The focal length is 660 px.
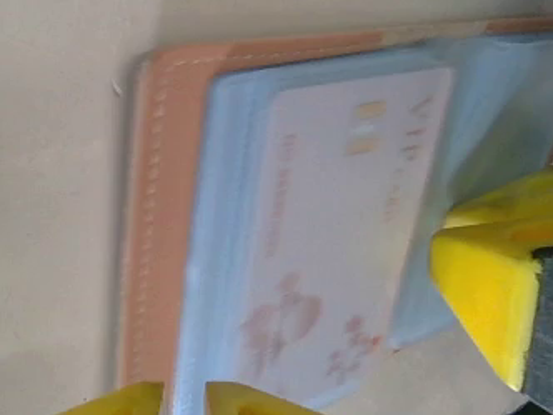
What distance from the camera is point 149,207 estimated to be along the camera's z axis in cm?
12.0

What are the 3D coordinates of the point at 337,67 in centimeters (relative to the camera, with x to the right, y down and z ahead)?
(1.2, -2.8, 13.3)

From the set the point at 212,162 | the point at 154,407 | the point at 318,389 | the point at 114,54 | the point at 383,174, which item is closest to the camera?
the point at 154,407

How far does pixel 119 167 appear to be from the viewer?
11.4 centimetres

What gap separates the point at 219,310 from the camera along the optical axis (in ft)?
0.472

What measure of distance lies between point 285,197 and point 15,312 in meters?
0.059

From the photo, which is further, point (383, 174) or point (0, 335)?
point (383, 174)

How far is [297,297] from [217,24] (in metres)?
0.071

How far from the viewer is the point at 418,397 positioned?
25.6cm

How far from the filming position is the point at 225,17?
4.55 inches

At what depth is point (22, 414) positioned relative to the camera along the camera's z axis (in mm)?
124

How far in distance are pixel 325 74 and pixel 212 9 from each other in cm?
2.9

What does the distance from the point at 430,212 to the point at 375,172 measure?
34 millimetres

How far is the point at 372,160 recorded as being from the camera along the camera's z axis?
0.154 metres

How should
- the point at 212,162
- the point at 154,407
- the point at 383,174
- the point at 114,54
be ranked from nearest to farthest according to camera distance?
the point at 154,407 < the point at 114,54 < the point at 212,162 < the point at 383,174

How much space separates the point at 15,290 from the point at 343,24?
8.4 cm

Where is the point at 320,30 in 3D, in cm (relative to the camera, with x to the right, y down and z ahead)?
(0.9, -3.6, 13.4)

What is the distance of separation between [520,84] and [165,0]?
11.9 centimetres

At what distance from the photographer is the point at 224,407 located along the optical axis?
82 mm

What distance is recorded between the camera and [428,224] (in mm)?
186

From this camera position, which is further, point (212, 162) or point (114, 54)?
point (212, 162)

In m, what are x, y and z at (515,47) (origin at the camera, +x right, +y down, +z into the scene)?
(0.061, -0.042, 0.178)
